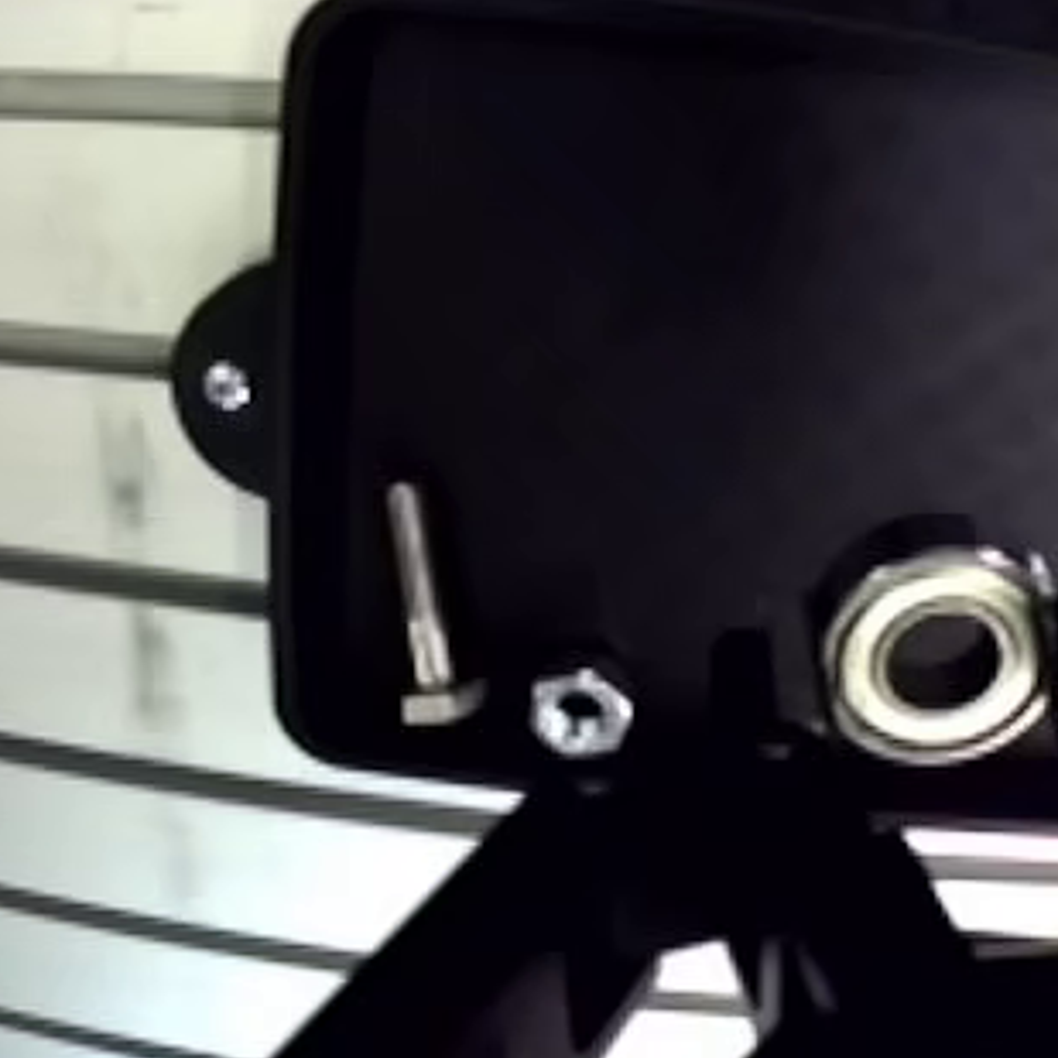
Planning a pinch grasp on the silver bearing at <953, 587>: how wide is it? About 31 mm, judging by the image.
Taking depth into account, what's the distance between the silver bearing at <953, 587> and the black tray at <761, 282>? My estimate is 79 mm.
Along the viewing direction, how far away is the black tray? Maybe 227 mm.
